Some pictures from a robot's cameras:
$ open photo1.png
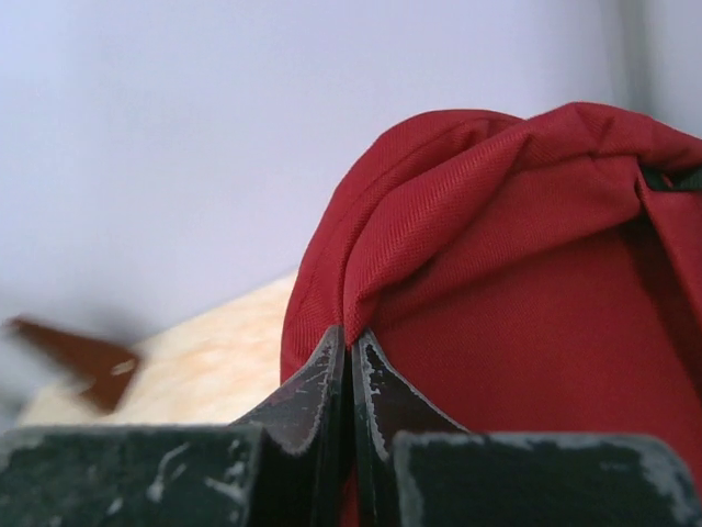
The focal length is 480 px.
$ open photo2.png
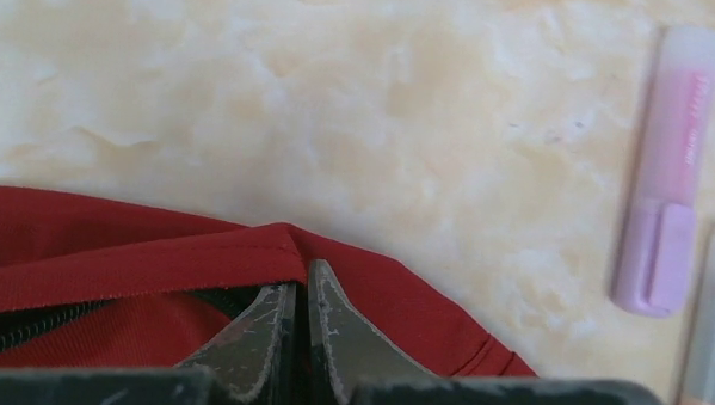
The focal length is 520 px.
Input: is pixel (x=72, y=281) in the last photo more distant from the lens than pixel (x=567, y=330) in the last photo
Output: no
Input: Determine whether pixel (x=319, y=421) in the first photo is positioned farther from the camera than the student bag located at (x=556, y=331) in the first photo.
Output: no
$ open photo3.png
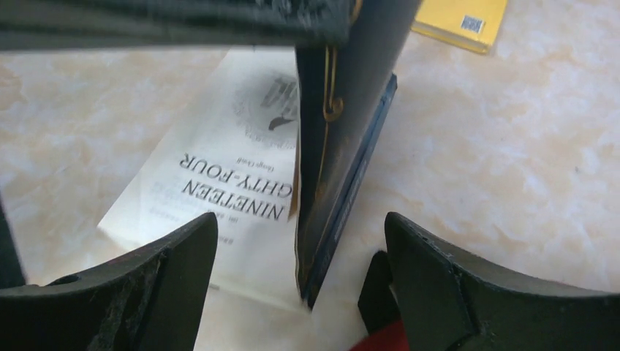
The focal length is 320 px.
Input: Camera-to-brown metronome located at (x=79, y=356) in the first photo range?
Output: 73.8 cm
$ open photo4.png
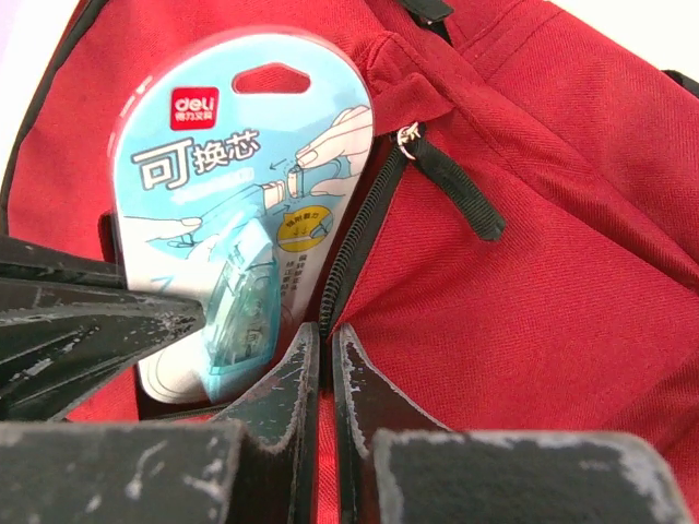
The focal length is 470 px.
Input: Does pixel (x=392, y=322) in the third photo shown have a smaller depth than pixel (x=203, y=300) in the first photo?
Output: yes
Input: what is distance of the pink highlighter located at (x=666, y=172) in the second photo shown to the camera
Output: 21.3 cm
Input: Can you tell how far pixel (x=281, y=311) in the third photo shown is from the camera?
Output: 21.4 cm
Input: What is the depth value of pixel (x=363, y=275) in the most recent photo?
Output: 18.8 cm
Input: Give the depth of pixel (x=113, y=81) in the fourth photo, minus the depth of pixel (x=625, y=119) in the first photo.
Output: 10.7 cm
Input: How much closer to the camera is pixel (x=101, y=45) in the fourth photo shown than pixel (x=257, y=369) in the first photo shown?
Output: 39.3 cm
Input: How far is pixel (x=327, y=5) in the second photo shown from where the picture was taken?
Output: 19.1 cm
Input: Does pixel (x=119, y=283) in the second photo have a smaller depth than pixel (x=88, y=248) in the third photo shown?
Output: yes
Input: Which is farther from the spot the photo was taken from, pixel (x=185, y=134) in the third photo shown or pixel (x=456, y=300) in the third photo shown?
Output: pixel (x=185, y=134) in the third photo shown
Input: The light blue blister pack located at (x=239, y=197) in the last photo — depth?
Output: 14.2 cm
